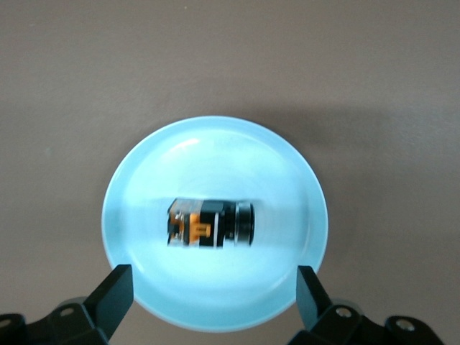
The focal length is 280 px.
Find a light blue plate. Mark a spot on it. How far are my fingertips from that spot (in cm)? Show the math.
Where the fingertips would meet: at (214, 280), depth ≈ 16.4 cm
Light blue plate: at (231, 287), depth ≈ 25.3 cm
Forward = object depth - fingertip depth = 25.3 - 16.4 = 8.9 cm
Right of the fingertips ≈ 0.9 cm
Down from the fingertips ≈ 4.0 cm
Straight-line distance = sqrt(forward^2 + right^2 + down^2) = sqrt(8.9^2 + 0.9^2 + 4.0^2) = 9.8 cm
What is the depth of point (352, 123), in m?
0.232
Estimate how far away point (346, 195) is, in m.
0.242
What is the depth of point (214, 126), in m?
0.220
